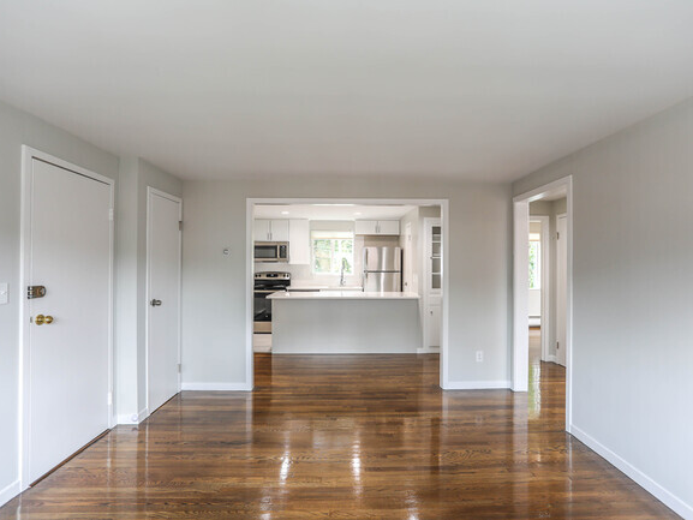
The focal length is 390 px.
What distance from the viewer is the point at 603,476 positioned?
2420mm

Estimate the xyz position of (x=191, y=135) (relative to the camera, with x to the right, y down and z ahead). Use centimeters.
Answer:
(-109, -88, 276)

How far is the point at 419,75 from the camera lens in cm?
181

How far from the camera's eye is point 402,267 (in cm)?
734

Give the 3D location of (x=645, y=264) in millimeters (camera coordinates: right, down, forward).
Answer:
(1852, 30, 2305)

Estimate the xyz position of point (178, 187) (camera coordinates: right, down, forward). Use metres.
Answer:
(-1.75, -0.75, 4.10)

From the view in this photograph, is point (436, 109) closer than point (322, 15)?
No

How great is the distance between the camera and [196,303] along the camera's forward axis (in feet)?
13.7

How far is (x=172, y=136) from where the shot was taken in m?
2.80

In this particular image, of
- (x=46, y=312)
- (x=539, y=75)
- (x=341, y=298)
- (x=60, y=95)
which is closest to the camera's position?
(x=539, y=75)

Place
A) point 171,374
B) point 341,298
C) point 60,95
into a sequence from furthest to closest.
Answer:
point 341,298 → point 171,374 → point 60,95

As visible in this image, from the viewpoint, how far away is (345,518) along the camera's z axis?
206 centimetres

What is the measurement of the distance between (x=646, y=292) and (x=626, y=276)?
7.5 inches

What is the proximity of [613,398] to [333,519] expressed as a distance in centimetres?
202

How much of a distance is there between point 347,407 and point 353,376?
3.23 feet

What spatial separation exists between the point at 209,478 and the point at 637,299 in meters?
2.93

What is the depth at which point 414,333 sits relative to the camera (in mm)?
5649

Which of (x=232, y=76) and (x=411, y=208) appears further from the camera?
(x=411, y=208)

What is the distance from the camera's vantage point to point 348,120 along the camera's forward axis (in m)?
2.43

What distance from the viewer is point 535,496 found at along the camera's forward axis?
2.21 metres

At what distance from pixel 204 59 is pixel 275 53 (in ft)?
1.07

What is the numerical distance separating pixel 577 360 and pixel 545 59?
232 centimetres

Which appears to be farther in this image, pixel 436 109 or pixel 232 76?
pixel 436 109
